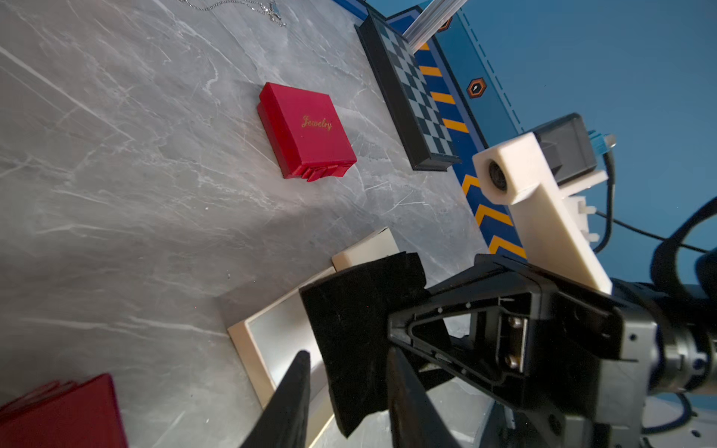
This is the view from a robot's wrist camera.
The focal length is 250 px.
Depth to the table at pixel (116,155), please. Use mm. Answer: 170 millimetres
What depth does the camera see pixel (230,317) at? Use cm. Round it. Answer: 18 centimetres
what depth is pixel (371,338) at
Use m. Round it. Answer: 0.15 metres
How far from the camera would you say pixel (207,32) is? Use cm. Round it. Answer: 26 centimetres
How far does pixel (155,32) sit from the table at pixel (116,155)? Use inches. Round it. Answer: 5 inches
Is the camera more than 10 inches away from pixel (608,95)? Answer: Yes
